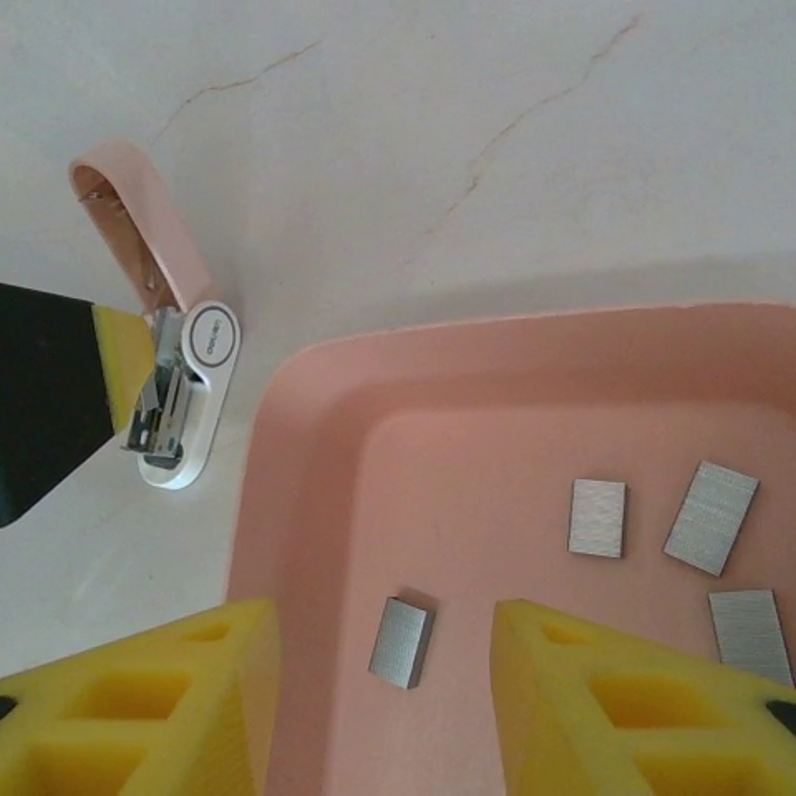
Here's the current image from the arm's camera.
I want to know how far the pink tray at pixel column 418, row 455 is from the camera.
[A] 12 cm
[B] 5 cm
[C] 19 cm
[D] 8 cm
C
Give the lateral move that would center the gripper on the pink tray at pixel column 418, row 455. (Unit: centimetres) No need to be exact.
1 cm right
